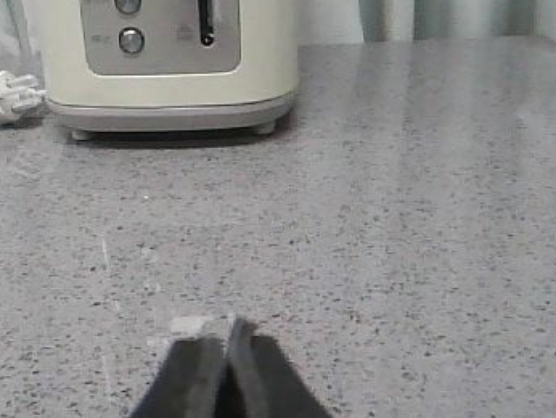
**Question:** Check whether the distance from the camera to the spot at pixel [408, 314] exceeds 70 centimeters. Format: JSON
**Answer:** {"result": false}

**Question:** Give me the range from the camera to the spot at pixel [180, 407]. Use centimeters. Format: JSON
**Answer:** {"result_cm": 9.6}

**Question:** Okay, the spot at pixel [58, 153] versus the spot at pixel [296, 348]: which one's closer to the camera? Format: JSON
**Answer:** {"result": "spot at pixel [296, 348]"}

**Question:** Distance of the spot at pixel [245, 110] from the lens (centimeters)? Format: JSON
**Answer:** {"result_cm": 43.2}

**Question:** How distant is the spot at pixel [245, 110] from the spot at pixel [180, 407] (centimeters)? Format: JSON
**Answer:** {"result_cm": 34.4}

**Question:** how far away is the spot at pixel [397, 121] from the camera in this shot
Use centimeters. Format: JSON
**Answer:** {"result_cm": 48.1}

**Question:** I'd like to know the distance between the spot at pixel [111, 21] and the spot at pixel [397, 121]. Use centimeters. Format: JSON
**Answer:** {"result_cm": 18.1}

